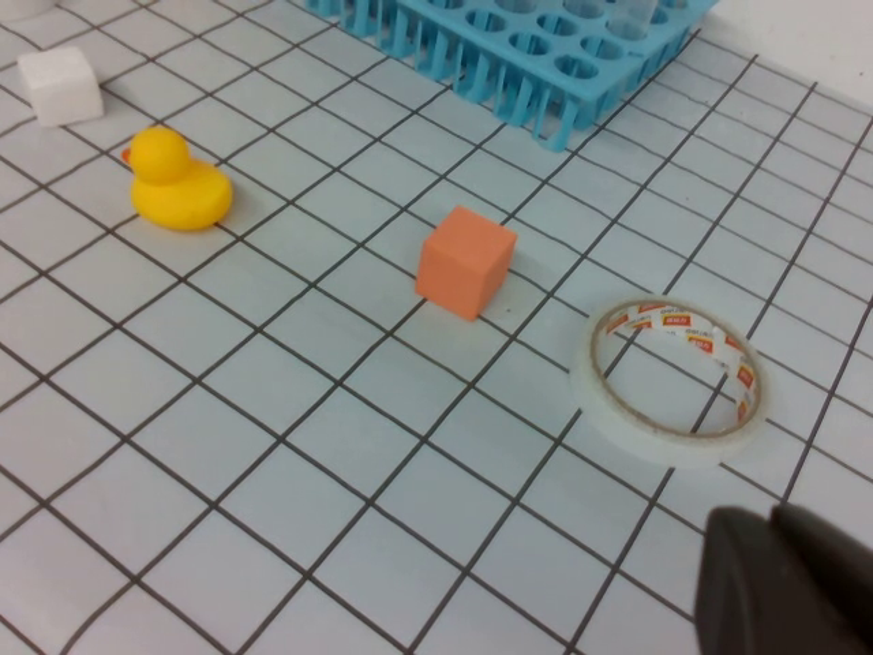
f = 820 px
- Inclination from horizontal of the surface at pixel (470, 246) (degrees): 3
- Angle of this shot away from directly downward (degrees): 41
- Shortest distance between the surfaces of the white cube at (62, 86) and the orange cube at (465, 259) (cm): 21.3
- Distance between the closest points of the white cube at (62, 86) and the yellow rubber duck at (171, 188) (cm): 7.8
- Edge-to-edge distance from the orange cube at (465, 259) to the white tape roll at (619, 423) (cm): 4.7
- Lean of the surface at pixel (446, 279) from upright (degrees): 1
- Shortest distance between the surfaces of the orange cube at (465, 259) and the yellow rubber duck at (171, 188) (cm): 10.5
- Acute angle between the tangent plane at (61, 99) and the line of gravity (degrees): 13
